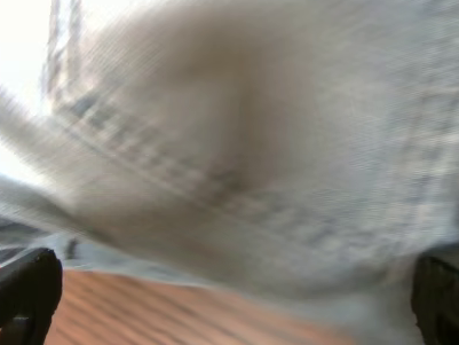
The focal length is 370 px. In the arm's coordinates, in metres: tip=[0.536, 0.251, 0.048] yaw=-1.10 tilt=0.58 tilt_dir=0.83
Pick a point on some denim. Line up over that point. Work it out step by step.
Denim: at (253, 114)
Going straight down, the gripper lands at: (258, 247)
Offset right in the picture ≈ -0.002 m
Offset up in the picture ≈ 0.045 m
Picture right, in the arm's axes = (cos(yaw), sin(yaw)) = (cos(-1.10), sin(-1.10)) = (0.454, -0.891)
Picture up, in the arm's axes = (-sin(yaw), cos(yaw)) = (0.891, 0.454)
Move = offset right × picture right + offset up × picture up = -0.002 × (0.454, -0.891) + 0.045 × (0.891, 0.454) = (0.039, 0.022) m
New position = tip + move = (0.536, 0.251) + (0.039, 0.022) = (0.575, 0.273) m
Length of the move = √(0.039² + 0.022²) = 0.045 m
Already lined up (within 0.02 m)? 0.045 ≥ 0.02, so no
